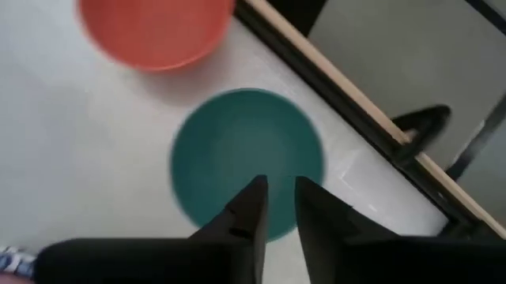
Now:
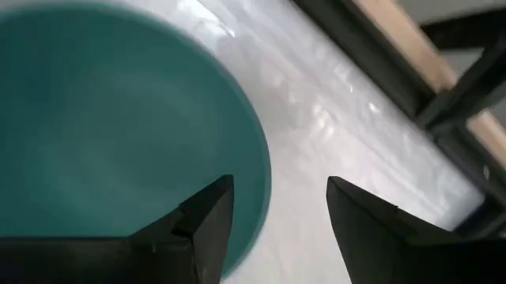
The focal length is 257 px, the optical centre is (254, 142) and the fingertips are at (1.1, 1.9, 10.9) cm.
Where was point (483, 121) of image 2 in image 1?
[425, 158]
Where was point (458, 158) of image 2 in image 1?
[420, 184]
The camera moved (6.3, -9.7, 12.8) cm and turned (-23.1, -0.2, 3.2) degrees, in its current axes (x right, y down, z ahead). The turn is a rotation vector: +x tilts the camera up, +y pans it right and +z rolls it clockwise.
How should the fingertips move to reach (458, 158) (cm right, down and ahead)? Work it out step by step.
Same point in image 1: (420, 184)
Lens distortion: small
Without the rotation = (420, 184) rotated by (23.1, 0.2, -3.2) degrees = (424, 69)
Shift in y = 69 − 158 = -89 px
Pixels from centre = 69 − 142 = -73 px
Depth = (focal length × move down − pixels from centre × move ahead) / shift = (257 × (-9.7) − (-73) × 12.8) / (-89) = (-2492.9 − (-934.4)) / (-89) = -1558.5 / (-89) = 17.5 cm
Right of the camera = (x − centre x) × depth / focal length = (458 − 254) × 17.5 / 257 = 13.9 cm
Down from the camera = (y − centre y) × depth / focal length = (158 − 142) × 17.5 / 257 = 1.1 cm
From the fingertips = (right, down, depth) − fingertips = (13.9, 1.1, 17.5) − (1.1, 1.9, 10.9) = (12.8, -0.8, 6.6) cm
If I closed now, would that point be between the fingertips? no
